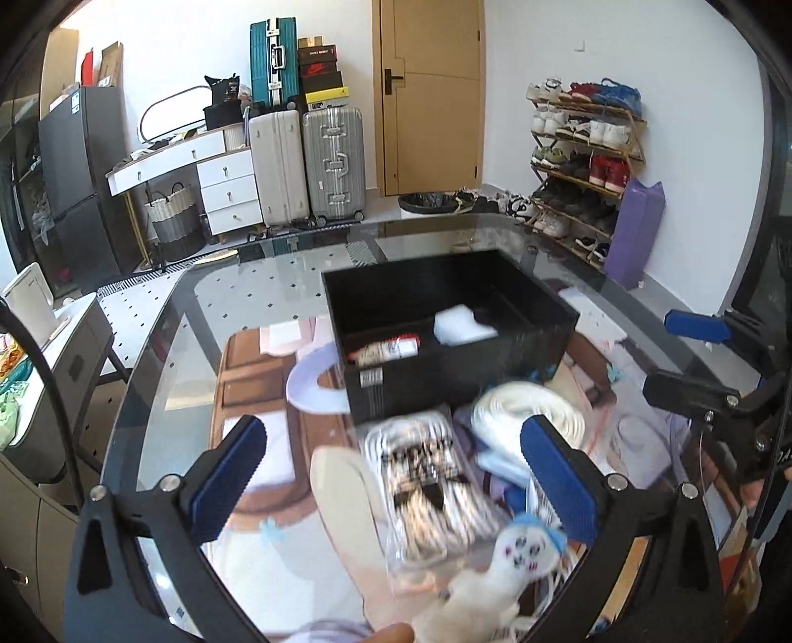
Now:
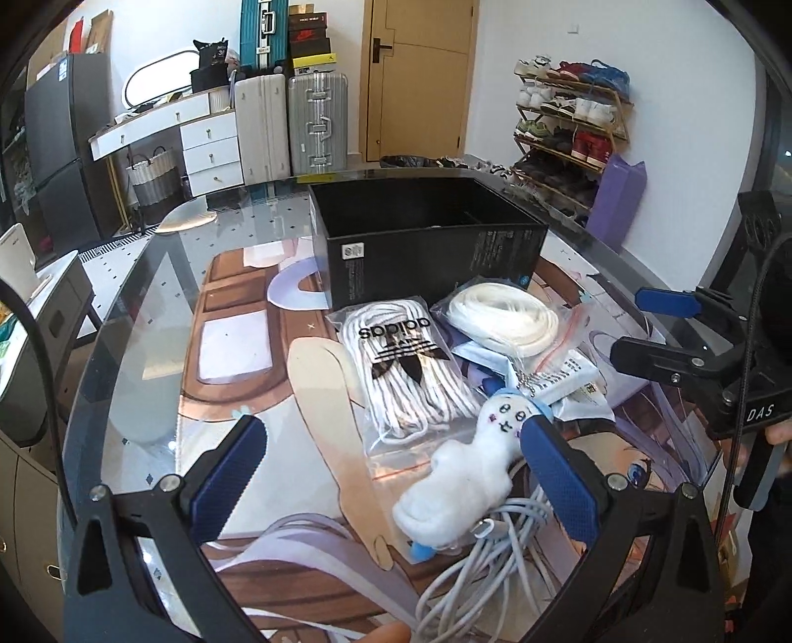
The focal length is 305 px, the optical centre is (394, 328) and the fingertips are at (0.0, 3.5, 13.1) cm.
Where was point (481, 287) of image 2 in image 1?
[507, 388]
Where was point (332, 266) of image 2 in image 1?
[350, 385]
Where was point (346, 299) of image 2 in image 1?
[366, 415]
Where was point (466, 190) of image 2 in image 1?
[490, 264]
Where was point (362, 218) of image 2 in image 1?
[381, 303]
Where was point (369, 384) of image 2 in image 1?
[391, 510]
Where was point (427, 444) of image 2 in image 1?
[446, 566]
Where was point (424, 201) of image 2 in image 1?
[446, 283]
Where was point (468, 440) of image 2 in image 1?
[484, 566]
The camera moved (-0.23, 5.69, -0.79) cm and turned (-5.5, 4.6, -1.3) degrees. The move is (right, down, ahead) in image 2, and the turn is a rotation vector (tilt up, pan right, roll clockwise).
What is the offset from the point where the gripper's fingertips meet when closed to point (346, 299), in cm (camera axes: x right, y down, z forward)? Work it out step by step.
In image 1: (366, 415)
Lens distortion: small
Without the rotation = (366, 415) rotated by (5.5, -4.6, 1.3) degrees = (340, 384)
Parallax in y = 384 − 299 = 85 px
Pixels from centre = 384 − 328 = 56 px
Depth = (focal length × move down − pixels from centre × move ahead) / parallax = (305 × 5.69 − 56 × (-0.79)) / 85 = (1735.45 − (-44.24)) / 85 = 1779.69 / 85 = 20.9 cm
Right of the camera = (x − centre x) × depth / focal length = (346 − 394) × 20.9 / 305 = -3.3 cm
Down from the camera = (y − centre y) × depth / focal length = (299 − 328) × 20.9 / 305 = -2.0 cm
From the fingertips = (right, down, depth) − fingertips = (-3.3, -2.0, 20.9) − (0.0, 3.5, 13.1) = (-3.3, -5.5, 7.8) cm
If I closed now, would that point be between the fingertips? no
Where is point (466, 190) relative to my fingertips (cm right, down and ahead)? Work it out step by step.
In image 1: (490, 264)
Lens distortion: too large to triangulate
Depth by eye ≈ 29.8 cm
Right of the camera ≈ 7.8 cm
Down from the camera ≈ -15.0 cm
From the fingertips = (right, down, depth) − fingertips = (7.8, -15.0, 29.8) − (0.0, 3.5, 13.1) = (7.8, -18.5, 16.7) cm
If I closed now, would that point be between the fingertips? no
